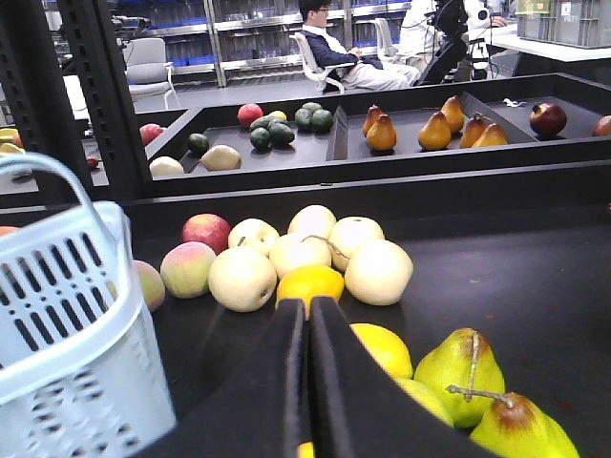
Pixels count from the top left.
Would the lemon survive a crop that discards everything to the left of the gripper?
A. no
B. yes
Answer:
B. yes
Suppose the basket at 83,388 gets bumped rightward in the photo. Does that move it toward the centre?
A. no
B. yes
Answer:
B. yes
